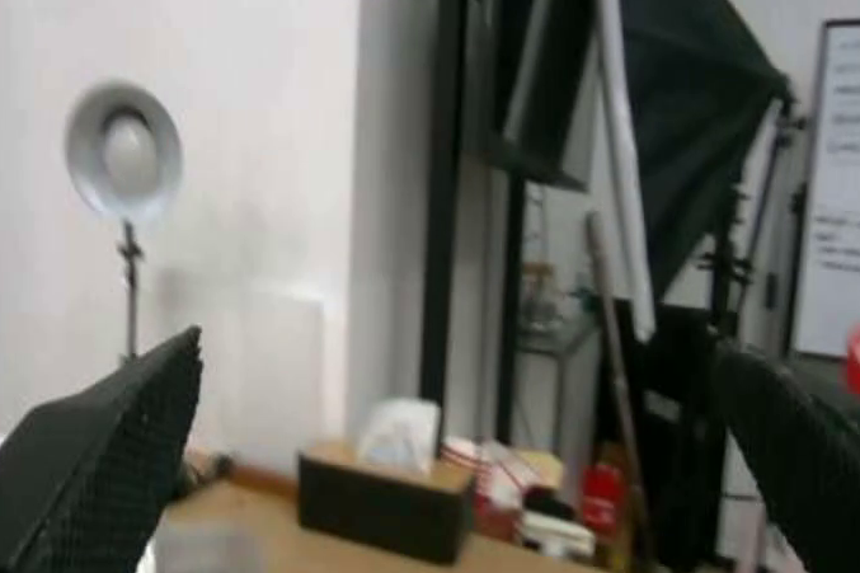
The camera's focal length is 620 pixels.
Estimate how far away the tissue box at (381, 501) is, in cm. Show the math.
Actual size: about 23.8 cm
Opposite edges: (298, 486), (471, 517)
Apparent size = sqrt((471 - 298)^2 + (517 - 486)^2) = 176 px
Distance = focal length * actual size / apparent size = 620 * 23.8 / 176 = 83.8 cm
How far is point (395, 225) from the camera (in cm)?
102.9
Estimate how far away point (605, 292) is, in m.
2.70
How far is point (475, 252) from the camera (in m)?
1.24
